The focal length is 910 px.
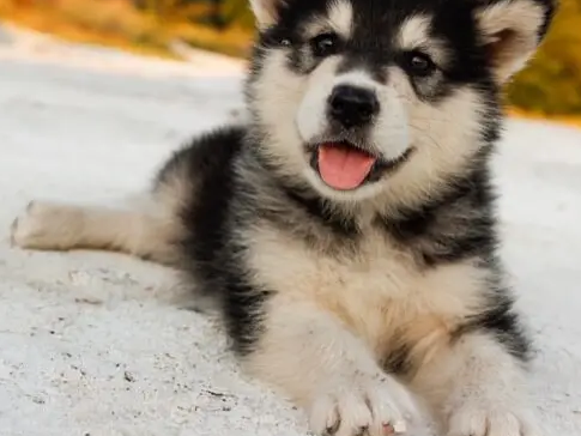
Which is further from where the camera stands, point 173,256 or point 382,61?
point 173,256

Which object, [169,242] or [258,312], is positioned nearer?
[258,312]

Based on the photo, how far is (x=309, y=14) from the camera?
287 cm

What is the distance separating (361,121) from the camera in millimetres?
2518

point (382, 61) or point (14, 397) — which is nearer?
point (14, 397)

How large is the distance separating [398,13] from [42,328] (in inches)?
54.9

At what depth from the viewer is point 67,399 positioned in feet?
6.93

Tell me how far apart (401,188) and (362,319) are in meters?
0.43

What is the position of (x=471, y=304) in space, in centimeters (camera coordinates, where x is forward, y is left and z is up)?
(270, -54, -26)

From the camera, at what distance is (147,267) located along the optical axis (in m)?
3.59

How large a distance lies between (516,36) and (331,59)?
672 mm

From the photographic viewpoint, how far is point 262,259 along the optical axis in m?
2.74

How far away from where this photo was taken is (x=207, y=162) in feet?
12.9

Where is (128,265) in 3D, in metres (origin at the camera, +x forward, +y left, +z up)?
(3.56, 0.63, -0.18)

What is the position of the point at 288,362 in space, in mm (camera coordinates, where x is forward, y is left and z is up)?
(2455, 6, -388)

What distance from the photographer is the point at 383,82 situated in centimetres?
258

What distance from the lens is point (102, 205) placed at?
3.98m

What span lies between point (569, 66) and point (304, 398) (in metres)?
9.42

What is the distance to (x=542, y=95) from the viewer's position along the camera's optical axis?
10939mm

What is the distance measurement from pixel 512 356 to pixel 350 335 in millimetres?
482

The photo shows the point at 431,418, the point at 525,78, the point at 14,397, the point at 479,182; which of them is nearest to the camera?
the point at 14,397

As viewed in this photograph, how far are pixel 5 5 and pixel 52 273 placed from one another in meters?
10.9

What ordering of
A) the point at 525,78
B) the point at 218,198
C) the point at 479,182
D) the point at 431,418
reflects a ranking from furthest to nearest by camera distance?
the point at 525,78 > the point at 218,198 > the point at 479,182 > the point at 431,418
